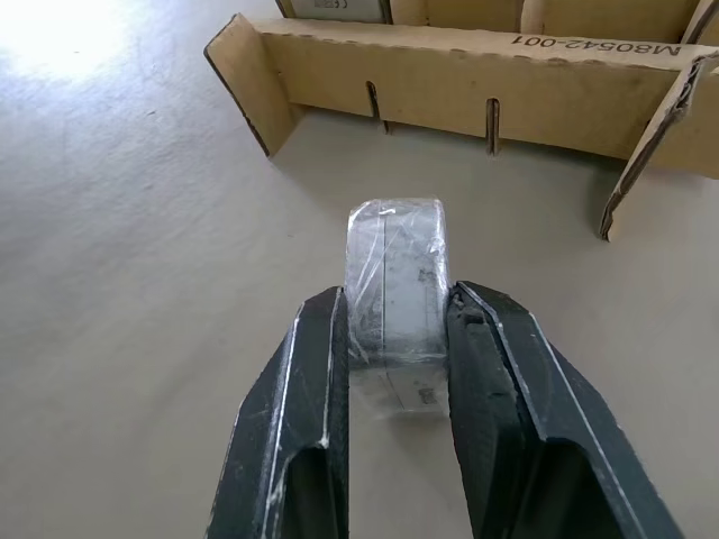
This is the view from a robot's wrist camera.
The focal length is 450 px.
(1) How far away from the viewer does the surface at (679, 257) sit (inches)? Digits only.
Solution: 4.8
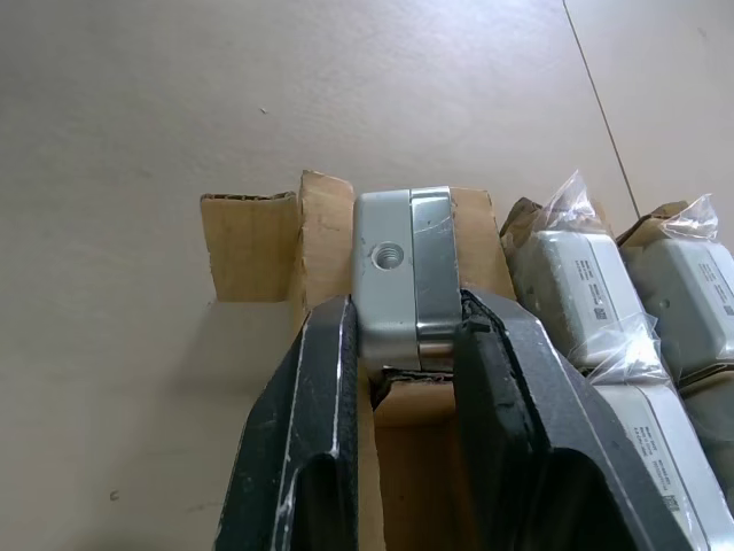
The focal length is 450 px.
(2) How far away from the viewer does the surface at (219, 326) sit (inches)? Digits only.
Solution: 5.7
